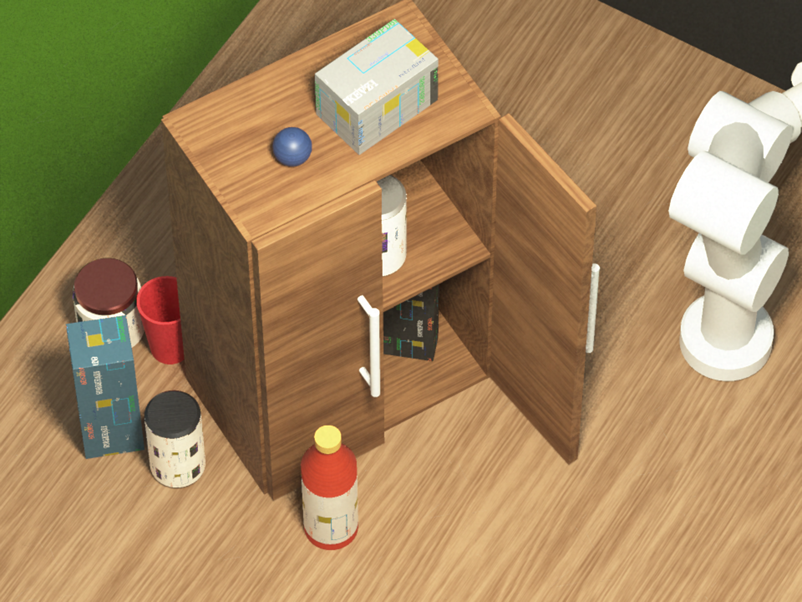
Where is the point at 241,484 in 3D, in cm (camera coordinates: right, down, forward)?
(-19.0, 21.8, 434.7)

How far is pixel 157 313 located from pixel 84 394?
8.54 inches

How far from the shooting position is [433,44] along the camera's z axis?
4.035m

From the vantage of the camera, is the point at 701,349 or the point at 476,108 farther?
the point at 701,349

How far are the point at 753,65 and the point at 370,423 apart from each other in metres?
0.743

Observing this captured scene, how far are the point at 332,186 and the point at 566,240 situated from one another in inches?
10.67

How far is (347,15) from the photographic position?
15.523ft

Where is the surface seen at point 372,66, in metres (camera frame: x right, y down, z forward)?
(-0.031, -0.252, 3.924)

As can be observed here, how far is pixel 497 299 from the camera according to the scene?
4268mm

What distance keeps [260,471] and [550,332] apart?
15.56 inches

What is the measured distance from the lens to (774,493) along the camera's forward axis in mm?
4339

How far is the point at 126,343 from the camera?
4.216 meters

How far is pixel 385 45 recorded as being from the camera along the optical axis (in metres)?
3.939

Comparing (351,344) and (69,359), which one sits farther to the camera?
(69,359)

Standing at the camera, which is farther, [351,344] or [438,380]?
[438,380]

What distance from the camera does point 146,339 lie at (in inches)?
175.57

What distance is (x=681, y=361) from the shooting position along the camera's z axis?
14.569 ft

